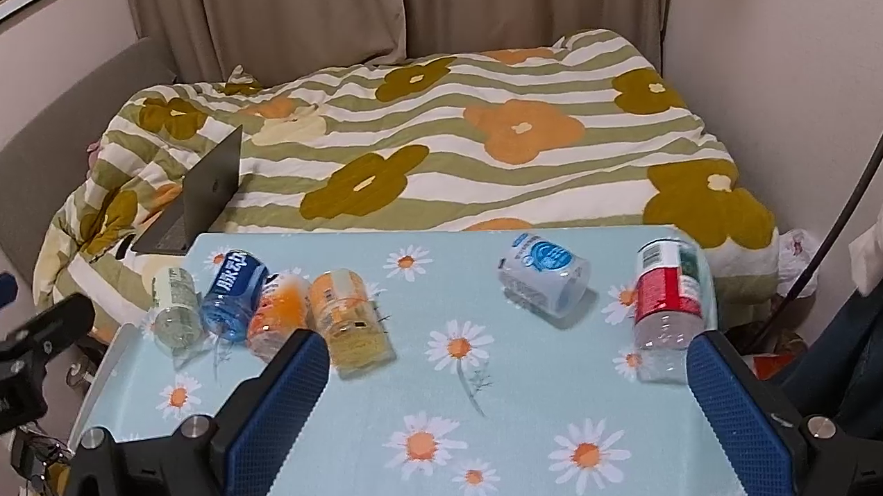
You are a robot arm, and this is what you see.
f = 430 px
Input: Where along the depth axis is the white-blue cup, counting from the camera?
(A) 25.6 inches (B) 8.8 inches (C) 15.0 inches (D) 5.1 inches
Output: C
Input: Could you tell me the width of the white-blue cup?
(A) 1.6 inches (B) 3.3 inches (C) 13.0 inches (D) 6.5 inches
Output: B
